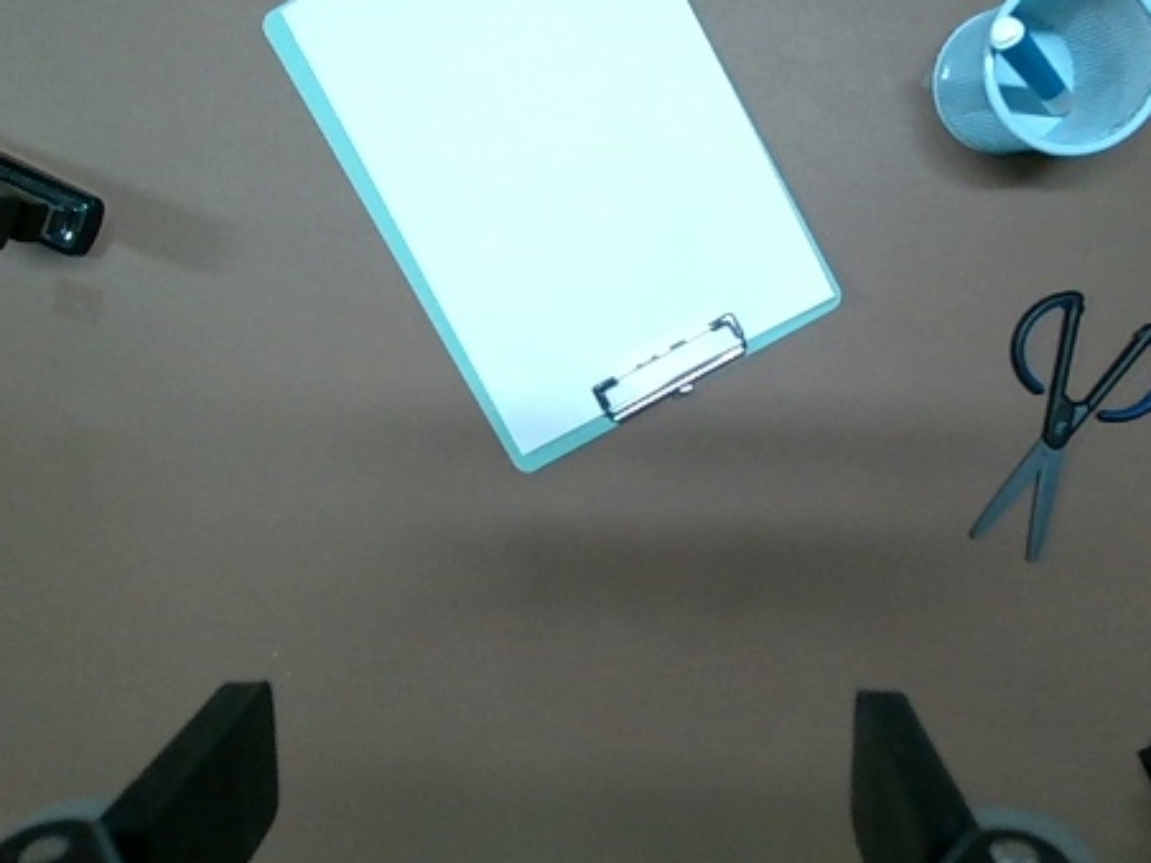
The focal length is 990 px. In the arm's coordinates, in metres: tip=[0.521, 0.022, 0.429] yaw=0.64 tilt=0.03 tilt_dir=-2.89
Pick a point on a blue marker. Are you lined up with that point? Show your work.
Blue marker: pixel (1037, 70)
Going straight down, the gripper lands at: (633, 381)
Error right in the picture ≈ 0.207 m
Error up in the picture ≈ 0.166 m
Picture right, in the arm's axes = (cos(yaw), sin(yaw)) = (cos(0.64), sin(0.64)) = (0.802, 0.597)
Picture up, in the arm's axes = (-sin(yaw), cos(yaw)) = (-0.597, 0.802)
Move = error right × picture right + error up × picture up = 0.207 × (0.802, 0.597) + 0.166 × (-0.597, 0.802) = (0.067, 0.257) m
Target = tip + move = (0.521, 0.022) + (0.067, 0.257) = (0.588, 0.279) m
Length of the move = √(0.067² + 0.257²) = 0.266 m
Lined up (within 0.02 m)? 0.266 ≥ 0.02, so no
